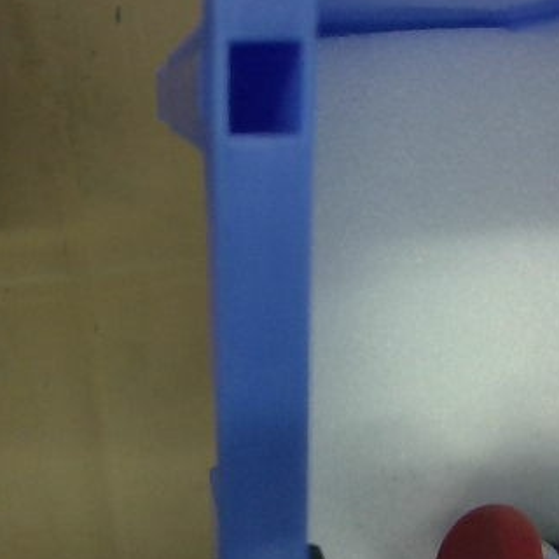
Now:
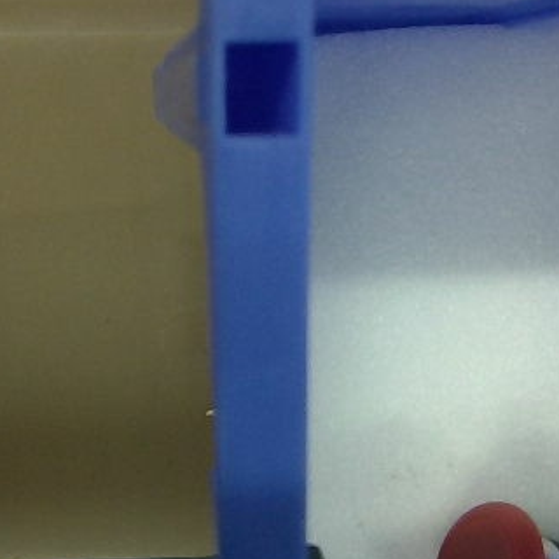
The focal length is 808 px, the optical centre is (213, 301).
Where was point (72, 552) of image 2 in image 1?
out of view
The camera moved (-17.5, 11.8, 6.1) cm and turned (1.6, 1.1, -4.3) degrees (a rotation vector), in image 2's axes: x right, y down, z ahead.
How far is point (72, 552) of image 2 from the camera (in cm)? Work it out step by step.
Same point in image 1: out of view, so can't triangulate
Estimated depth ≈ 36.7 cm
